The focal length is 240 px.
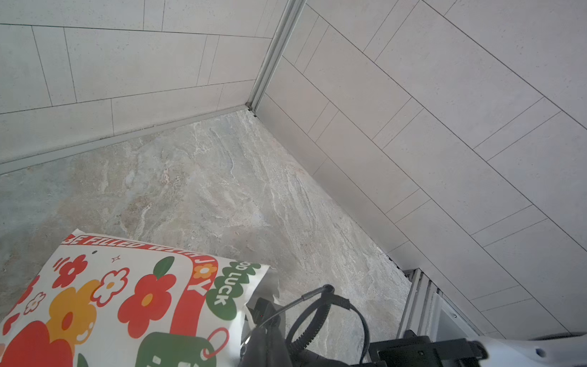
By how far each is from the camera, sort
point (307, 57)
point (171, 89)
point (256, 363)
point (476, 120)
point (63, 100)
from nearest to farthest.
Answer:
point (256, 363) → point (63, 100) → point (171, 89) → point (476, 120) → point (307, 57)

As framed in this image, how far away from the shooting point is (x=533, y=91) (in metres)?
0.538

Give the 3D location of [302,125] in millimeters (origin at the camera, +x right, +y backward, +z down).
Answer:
(21, -827, -177)

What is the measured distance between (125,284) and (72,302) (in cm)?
4.1

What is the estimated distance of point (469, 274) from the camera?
711 mm

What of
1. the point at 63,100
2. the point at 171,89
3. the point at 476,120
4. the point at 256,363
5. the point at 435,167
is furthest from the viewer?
the point at 435,167

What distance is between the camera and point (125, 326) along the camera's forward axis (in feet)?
0.469

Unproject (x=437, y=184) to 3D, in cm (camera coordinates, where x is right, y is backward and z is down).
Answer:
(37.0, -67.7, 0.6)

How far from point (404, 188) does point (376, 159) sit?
0.108m

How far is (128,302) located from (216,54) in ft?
1.895

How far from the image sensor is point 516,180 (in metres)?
0.594

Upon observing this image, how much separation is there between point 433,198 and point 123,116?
31.12 inches

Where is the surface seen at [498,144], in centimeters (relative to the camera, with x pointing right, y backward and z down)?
(44.1, -58.9, -7.6)

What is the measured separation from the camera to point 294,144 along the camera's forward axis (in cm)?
86.3

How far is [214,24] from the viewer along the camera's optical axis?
52.5 centimetres

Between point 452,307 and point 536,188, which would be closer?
point 536,188

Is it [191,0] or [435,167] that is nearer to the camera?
[191,0]

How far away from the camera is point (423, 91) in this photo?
0.625m

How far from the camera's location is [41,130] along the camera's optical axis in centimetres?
37.3

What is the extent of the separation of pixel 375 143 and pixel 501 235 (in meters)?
0.364

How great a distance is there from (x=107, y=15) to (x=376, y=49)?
569mm

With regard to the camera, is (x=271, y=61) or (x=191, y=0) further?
(x=271, y=61)

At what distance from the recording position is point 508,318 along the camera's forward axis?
2.293 feet
